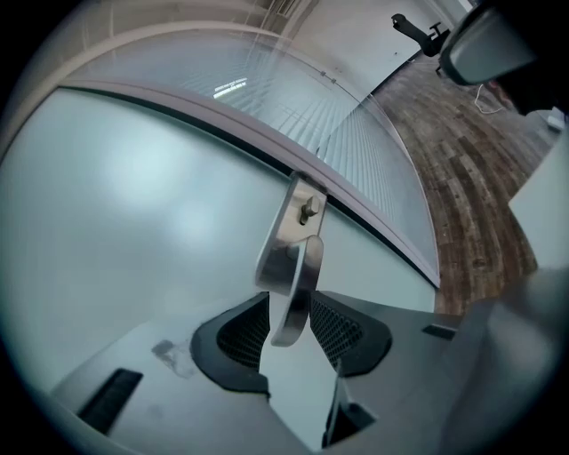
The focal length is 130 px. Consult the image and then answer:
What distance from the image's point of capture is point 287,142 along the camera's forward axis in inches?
8.37

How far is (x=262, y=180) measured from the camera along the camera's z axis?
0.208 metres

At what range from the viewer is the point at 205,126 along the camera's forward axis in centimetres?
17.3

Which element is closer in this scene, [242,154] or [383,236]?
[242,154]

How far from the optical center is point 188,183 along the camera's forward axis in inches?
6.17

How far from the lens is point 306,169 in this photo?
0.214 meters

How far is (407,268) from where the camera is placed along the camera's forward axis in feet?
1.115

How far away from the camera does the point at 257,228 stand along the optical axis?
185 mm

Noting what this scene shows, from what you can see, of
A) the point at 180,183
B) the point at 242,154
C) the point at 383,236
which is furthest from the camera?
the point at 383,236

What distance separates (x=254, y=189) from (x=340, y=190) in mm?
153

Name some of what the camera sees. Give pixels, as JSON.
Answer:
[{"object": "handle", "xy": [286, 258]}]

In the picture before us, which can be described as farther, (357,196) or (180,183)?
(357,196)

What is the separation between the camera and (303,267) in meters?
0.100

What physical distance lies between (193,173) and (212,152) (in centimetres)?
4.8

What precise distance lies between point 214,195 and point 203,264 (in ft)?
0.303

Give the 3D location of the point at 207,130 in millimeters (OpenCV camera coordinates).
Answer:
(-131, -163, 178)

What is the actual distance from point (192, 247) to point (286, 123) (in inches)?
11.86

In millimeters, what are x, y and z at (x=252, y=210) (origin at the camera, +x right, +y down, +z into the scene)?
(-47, -24, 190)
